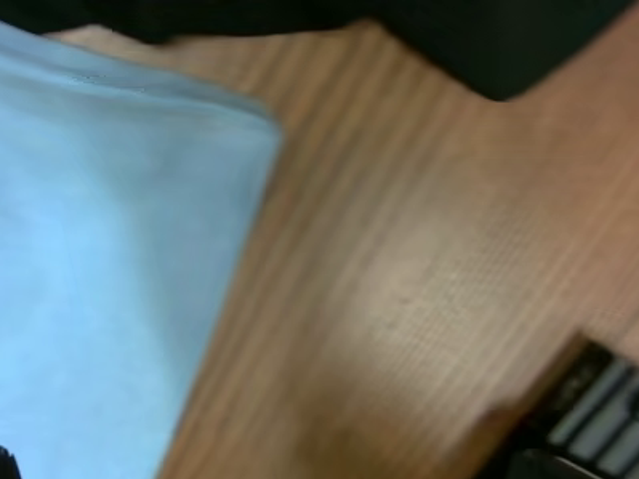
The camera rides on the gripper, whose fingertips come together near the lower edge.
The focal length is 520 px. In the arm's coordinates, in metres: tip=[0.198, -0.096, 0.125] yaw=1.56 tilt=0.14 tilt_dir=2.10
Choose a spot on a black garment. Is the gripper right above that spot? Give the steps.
Black garment: at (498, 42)
Where the gripper would land: (223, 259)
Offset right in the image ≈ 0.102 m
Offset up in the image ≈ 0.084 m
Image right, in the arm's axes = (cos(yaw), sin(yaw)) = (cos(1.56), sin(1.56)) = (0.011, 1.000)
Image up, in the arm's axes = (-sin(yaw), cos(yaw)) = (-1.000, 0.011)
Move = offset right × image right + offset up × image up = 0.102 × (0.011, 1.000) + 0.084 × (-1.000, 0.011) = (-0.083, 0.103) m
Goal = tip + move = (0.198, -0.096) + (-0.083, 0.103) = (0.115, 0.007) m
Distance to move = √((-0.083)² + 0.103²) = 0.132 m
Lined up (within 0.02 m)? 0.132 ≥ 0.02, so no
